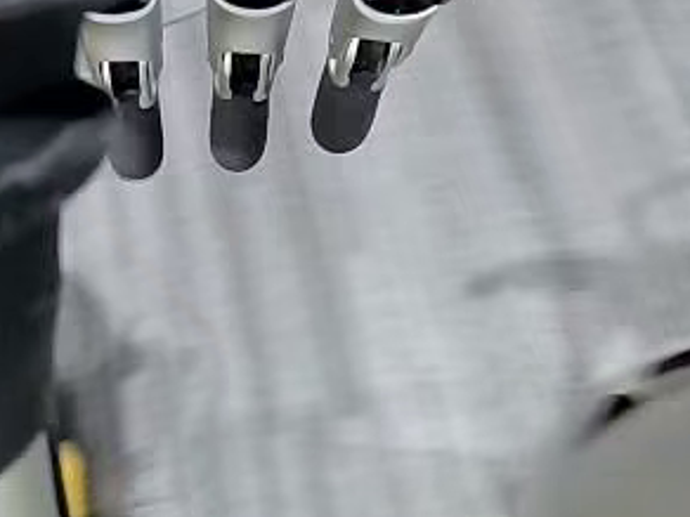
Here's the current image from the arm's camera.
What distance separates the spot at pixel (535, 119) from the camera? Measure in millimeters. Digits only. 598
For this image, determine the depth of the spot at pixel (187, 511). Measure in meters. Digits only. 0.592
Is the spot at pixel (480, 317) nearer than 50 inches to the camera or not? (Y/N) Y
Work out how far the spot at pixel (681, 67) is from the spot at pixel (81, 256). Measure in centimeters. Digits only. 53.2
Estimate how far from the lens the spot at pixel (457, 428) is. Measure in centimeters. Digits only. 56.2
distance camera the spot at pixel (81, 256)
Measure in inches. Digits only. 26.3
